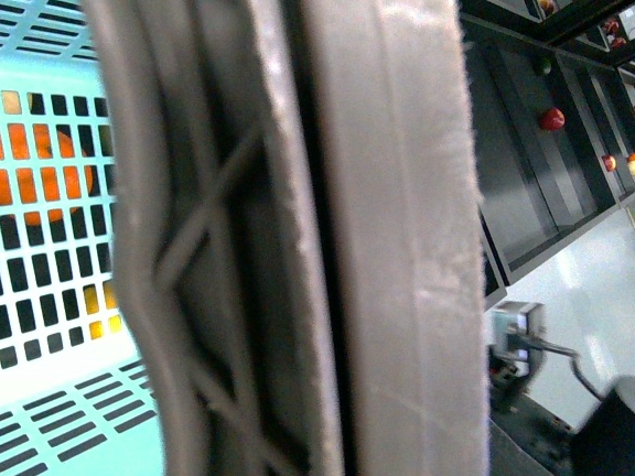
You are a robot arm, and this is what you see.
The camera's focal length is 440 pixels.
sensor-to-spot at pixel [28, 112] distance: 10.3 in.
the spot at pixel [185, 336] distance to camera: 3.2 in.
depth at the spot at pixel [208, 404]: 3.2 in.
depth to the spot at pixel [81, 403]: 10.7 in.
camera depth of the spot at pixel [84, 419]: 10.3 in.
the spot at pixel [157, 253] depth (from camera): 3.1 in.
